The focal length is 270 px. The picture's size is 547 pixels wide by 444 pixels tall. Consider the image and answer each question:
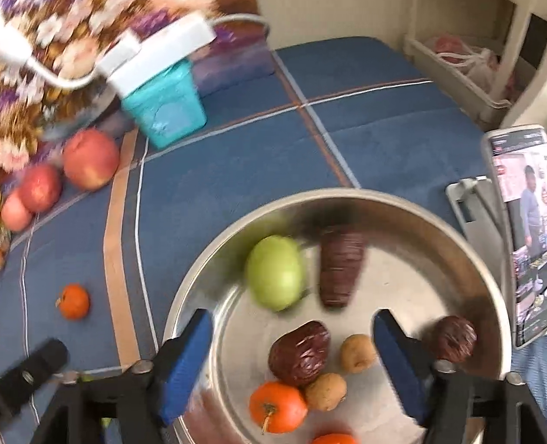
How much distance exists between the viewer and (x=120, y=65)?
206 mm

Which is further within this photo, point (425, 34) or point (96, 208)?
point (425, 34)

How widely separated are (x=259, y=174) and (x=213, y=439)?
0.730ft

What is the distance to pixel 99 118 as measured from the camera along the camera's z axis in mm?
309

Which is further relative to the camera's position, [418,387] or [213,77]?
[213,77]

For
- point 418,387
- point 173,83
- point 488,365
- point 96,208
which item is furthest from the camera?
point 96,208

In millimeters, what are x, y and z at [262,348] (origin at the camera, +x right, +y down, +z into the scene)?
(-9, 91, 177)

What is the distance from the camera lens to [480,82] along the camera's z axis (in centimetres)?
26.4

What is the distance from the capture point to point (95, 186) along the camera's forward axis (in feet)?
0.915

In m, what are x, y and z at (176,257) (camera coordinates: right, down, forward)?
(-0.084, 0.030, 0.220)

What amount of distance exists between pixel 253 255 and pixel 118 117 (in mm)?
308

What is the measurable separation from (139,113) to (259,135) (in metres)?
0.136

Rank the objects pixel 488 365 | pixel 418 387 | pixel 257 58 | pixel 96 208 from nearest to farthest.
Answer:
pixel 418 387, pixel 488 365, pixel 96 208, pixel 257 58

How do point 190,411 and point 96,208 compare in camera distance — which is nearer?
point 190,411

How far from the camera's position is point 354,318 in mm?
176

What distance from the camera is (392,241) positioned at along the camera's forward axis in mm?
187

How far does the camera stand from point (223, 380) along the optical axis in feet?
0.550

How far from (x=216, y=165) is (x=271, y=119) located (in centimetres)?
8.2

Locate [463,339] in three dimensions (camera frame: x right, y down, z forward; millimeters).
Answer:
(120, 73, 126)

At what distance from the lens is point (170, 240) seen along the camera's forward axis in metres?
0.228

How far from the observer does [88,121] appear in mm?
307

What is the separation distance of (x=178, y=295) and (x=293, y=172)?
0.472 ft
